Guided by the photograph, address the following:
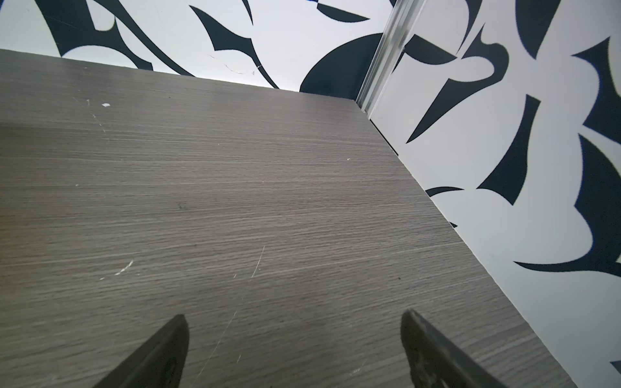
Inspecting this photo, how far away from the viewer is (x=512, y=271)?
266 millimetres

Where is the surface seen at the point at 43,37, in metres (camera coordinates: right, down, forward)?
(-0.365, -0.208, 0.308)

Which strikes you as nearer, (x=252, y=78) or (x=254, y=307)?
(x=254, y=307)

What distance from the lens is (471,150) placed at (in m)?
0.299

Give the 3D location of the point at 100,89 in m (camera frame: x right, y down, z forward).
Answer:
(-0.258, -0.126, 0.281)

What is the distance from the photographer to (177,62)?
36.3 centimetres

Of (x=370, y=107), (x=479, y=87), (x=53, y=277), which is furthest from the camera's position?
(x=370, y=107)

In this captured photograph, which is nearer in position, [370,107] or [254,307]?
[254,307]

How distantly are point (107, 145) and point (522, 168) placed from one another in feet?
1.481

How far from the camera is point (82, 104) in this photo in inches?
9.87

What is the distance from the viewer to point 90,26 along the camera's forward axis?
314 mm

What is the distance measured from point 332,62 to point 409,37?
138 millimetres

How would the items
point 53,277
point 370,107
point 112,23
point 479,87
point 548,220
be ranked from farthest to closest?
point 370,107 → point 112,23 → point 479,87 → point 548,220 → point 53,277

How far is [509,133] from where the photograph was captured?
0.852 feet

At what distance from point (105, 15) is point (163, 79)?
0.103 meters

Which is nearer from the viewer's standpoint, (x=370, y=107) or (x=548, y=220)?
(x=548, y=220)

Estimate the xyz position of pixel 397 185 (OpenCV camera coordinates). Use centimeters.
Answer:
(13.0, -1.0, 29.5)

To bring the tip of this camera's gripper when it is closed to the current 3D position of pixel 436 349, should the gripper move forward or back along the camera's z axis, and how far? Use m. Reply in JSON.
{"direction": "back", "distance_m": 0.025}

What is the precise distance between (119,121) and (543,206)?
47.6cm

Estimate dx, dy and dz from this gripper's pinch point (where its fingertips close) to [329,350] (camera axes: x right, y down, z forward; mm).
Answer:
(20, 49, 53)

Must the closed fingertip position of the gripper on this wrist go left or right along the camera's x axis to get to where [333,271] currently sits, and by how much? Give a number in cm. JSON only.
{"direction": "right", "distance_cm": 2.9}

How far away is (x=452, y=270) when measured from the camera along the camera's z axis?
22.5 cm

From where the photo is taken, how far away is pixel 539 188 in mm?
238

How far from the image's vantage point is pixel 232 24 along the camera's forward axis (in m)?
0.348

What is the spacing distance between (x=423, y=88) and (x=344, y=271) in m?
0.335

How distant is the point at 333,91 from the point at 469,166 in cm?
28.2

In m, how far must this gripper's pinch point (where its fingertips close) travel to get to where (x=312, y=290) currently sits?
0.081
